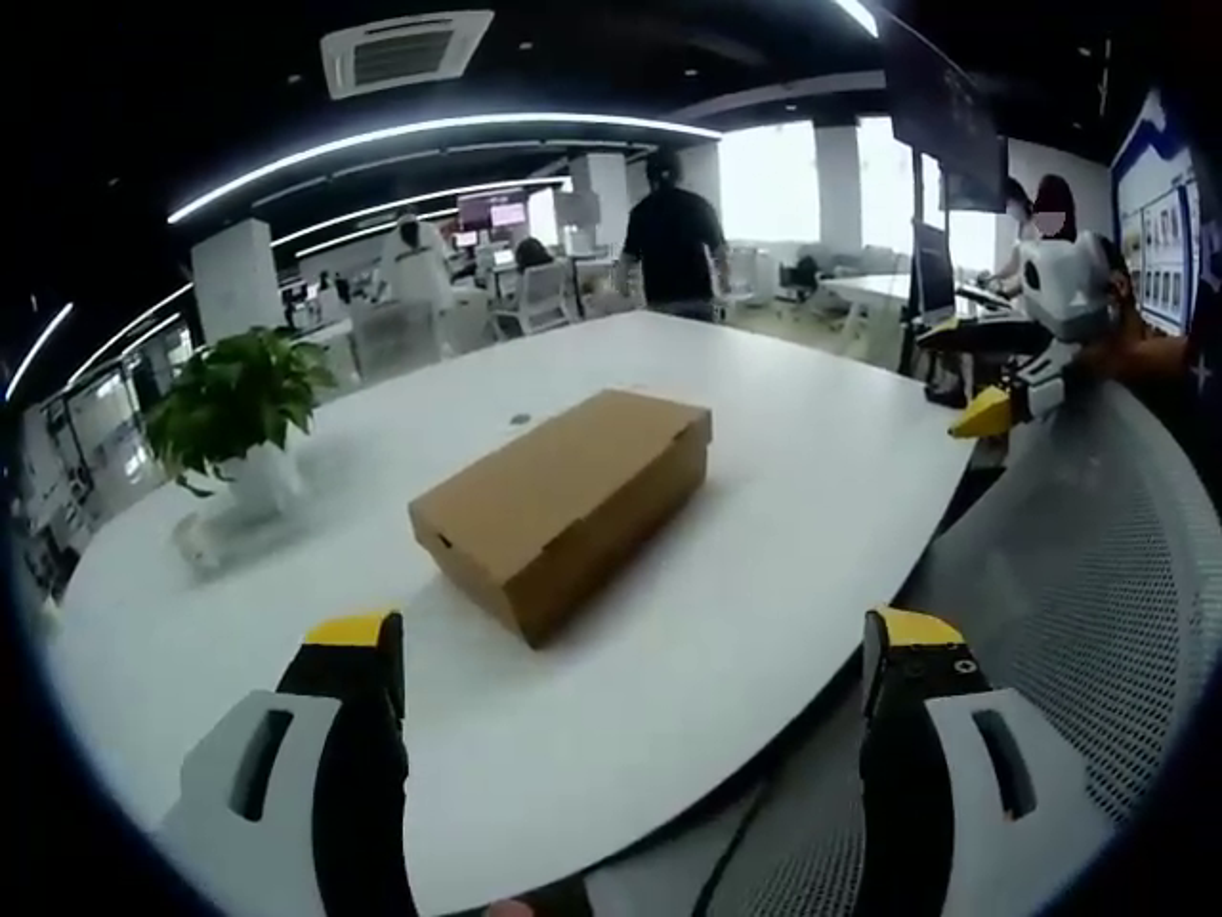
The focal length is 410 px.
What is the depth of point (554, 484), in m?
0.35
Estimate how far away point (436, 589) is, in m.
0.36
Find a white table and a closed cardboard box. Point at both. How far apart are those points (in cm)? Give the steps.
White table: at (764, 575), depth ~ 34.8 cm
Closed cardboard box: at (558, 507), depth ~ 32.3 cm
Offset in the image plane ~ 19.6 cm
Depth offset = 34.8 - 32.3 = 2.5 cm
Total distance = sqrt(offset in the image plane**2 + depth offset**2) = sqrt(19.6**2 + 2.5**2) = 19.8 cm
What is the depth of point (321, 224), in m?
4.15
